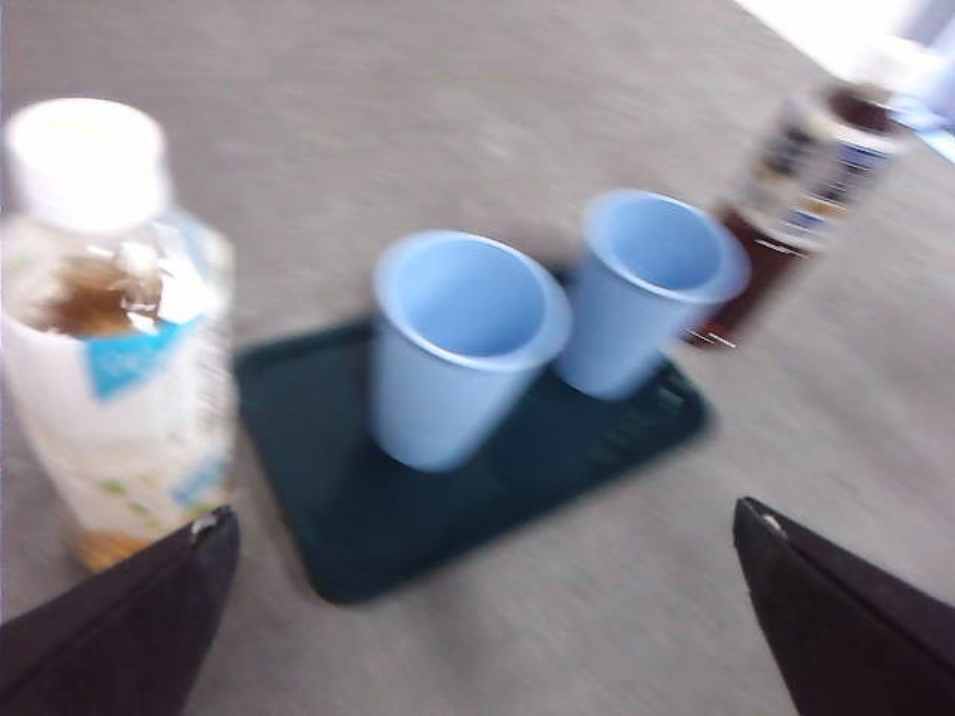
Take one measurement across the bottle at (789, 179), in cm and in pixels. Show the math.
Actual span: about 6.0 cm
Edges: (758, 154), (840, 220)
Span in the image = sqrt((840 - 758)^2 + (220 - 154)^2) = 105 px
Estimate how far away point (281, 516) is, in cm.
33.3
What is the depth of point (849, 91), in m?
0.355
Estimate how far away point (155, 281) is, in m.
0.182
